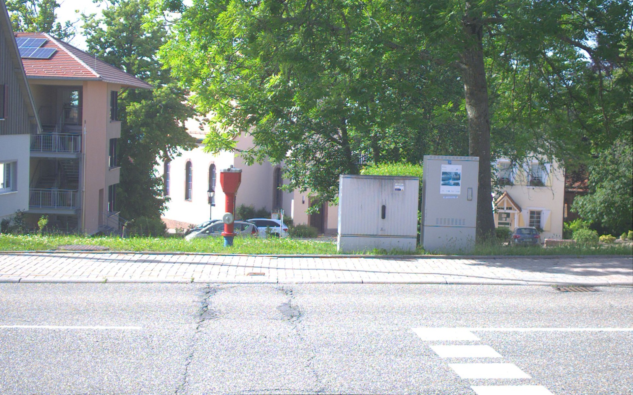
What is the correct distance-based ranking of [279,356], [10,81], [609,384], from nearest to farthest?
[609,384]
[279,356]
[10,81]

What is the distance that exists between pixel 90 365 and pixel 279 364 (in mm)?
1397

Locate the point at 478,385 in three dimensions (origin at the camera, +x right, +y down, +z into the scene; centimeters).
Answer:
(115, 133, 789)

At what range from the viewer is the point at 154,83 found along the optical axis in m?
78.1

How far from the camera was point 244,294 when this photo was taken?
1256 cm

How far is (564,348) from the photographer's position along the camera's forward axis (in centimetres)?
936

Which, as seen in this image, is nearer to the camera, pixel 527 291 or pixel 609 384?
pixel 609 384

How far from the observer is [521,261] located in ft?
51.3

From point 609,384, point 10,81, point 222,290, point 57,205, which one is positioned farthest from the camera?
point 57,205

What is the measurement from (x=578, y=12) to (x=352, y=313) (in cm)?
890

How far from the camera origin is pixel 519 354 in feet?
29.5

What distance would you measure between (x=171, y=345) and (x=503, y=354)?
8.77ft

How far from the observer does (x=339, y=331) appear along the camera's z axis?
9968 millimetres

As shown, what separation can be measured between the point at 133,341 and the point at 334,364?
1.85m

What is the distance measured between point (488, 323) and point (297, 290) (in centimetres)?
298

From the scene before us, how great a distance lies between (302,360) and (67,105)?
62.2 m

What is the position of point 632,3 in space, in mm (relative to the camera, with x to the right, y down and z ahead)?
(5374, -3199, 19098)

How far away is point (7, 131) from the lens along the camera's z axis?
147 feet

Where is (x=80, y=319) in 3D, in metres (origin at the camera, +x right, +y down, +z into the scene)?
(-2.18, 1.17, 10.53)

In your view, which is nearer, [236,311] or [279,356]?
[279,356]

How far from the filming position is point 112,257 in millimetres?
15234

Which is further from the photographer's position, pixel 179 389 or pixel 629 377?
pixel 629 377

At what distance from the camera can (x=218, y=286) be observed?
13195 millimetres
